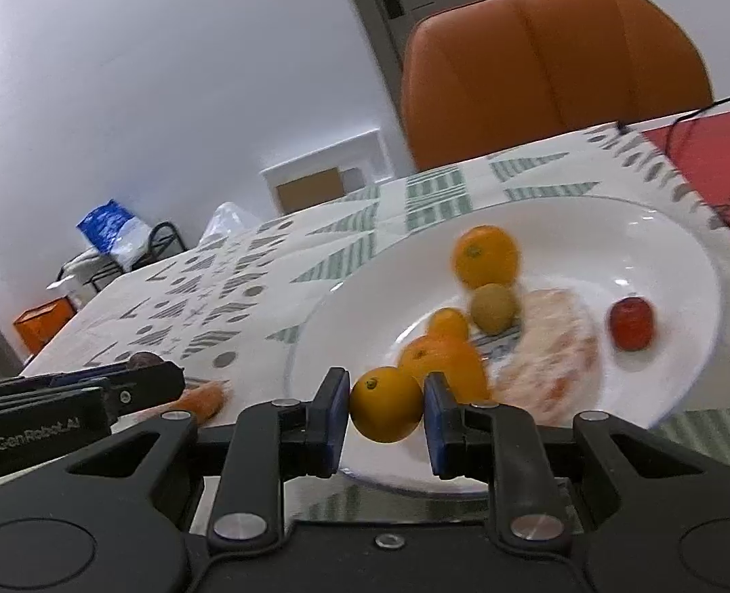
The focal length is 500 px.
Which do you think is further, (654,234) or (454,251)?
(454,251)

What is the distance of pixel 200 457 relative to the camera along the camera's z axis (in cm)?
8.8

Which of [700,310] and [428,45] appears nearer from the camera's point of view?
[700,310]

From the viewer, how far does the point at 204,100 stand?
166.7 cm

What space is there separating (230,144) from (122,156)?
49.6cm

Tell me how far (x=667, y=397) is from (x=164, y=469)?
0.493 ft

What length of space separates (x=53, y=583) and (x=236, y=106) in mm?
1821

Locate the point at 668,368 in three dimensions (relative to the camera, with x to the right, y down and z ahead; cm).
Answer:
(11.5, 2.9, 16.7)

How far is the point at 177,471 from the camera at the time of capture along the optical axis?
0.252 ft

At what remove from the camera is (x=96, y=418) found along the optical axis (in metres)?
0.15

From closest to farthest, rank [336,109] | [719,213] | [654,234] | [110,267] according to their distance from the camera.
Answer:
[654,234], [719,213], [336,109], [110,267]

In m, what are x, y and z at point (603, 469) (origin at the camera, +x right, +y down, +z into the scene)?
(0.036, 0.027, 0.068)

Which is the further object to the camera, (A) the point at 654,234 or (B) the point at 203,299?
(B) the point at 203,299

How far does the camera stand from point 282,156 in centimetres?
174.5

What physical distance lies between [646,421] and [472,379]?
0.08 metres

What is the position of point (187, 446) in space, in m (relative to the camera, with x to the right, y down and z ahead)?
(-0.031, 0.027, 0.083)

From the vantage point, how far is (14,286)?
226.8cm

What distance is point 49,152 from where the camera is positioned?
184.3 centimetres

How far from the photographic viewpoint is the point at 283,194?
1.77 m

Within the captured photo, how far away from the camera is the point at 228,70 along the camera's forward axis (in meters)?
1.60

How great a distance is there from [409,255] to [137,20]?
178.4cm

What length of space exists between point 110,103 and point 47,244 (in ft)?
2.73

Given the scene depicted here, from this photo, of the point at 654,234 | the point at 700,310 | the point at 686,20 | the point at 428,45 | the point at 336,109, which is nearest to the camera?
the point at 700,310
